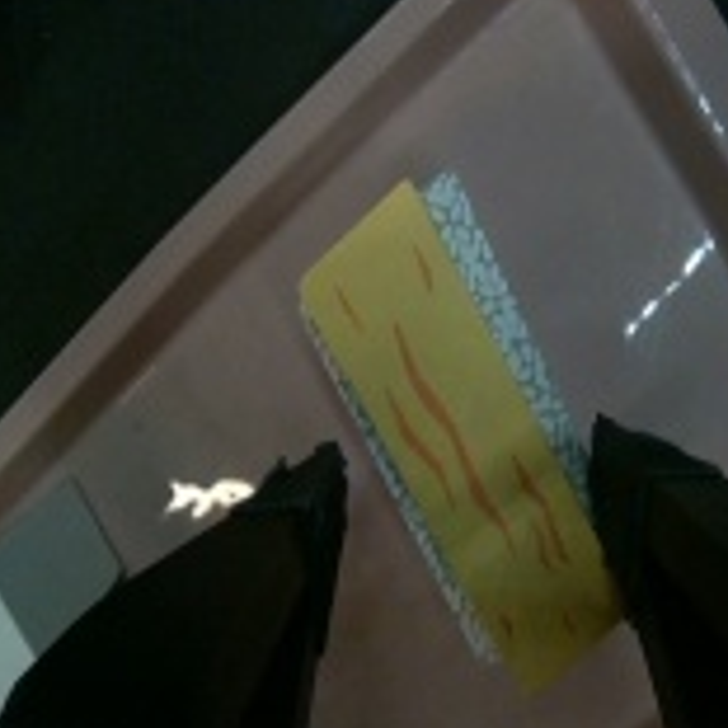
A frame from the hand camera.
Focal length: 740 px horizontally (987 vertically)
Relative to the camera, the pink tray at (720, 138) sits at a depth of 6 in.
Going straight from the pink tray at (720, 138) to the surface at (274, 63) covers 4 in.
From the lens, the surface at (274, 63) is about 6 in away.
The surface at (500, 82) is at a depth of 6 in.
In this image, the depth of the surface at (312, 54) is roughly 6 in.
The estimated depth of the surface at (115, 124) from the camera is 6 in.
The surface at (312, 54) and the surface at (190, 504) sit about 3 in from each other.
